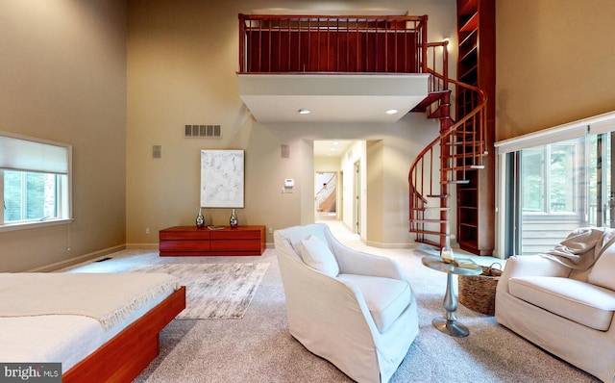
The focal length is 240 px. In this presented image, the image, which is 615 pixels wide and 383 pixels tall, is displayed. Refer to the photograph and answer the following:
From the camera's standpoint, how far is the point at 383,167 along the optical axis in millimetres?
4938

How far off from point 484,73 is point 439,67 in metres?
0.91

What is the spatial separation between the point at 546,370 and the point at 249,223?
14.5ft

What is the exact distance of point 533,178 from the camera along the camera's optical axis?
147 inches

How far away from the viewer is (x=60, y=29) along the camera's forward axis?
3625 mm

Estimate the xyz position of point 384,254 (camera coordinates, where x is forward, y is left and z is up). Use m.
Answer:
(4.47, -1.43, -1.16)

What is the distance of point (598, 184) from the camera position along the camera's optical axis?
2.87 m

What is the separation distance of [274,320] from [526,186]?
4.31m

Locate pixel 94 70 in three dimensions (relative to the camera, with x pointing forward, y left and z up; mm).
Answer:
(4191, 3685, 2088)

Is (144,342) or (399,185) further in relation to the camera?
(399,185)

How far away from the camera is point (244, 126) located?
496 cm

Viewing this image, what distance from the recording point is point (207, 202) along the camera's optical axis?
492 cm

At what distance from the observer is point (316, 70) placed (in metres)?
3.77

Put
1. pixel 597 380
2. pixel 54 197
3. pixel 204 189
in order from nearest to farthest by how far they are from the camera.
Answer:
pixel 597 380 < pixel 54 197 < pixel 204 189

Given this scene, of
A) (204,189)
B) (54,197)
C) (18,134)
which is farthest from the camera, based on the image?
(204,189)

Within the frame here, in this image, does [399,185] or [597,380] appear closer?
[597,380]

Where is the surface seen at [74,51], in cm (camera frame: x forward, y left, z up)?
(383, 369, 221)

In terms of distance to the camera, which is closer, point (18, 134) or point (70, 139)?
point (18, 134)

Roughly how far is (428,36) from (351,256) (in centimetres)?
502

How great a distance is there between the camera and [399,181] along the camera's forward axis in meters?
4.94

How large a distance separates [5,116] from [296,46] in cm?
388

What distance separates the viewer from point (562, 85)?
3143 mm

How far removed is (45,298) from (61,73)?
390cm
